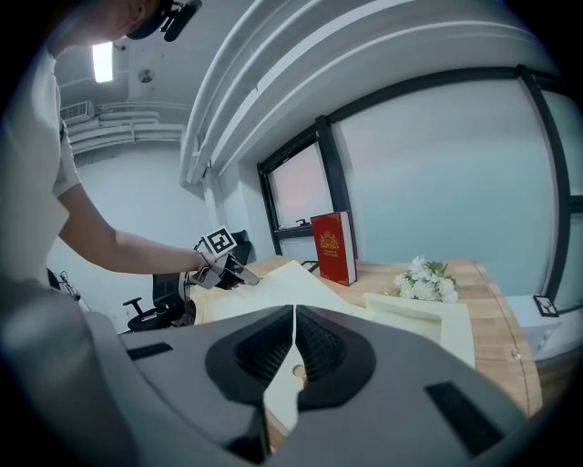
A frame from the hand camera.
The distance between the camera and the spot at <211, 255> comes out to 32 centimetres.
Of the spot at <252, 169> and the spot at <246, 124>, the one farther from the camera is the spot at <252, 169>.
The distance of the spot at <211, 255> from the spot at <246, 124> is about 134 centimetres.
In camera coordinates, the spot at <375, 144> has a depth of 76 centimetres.
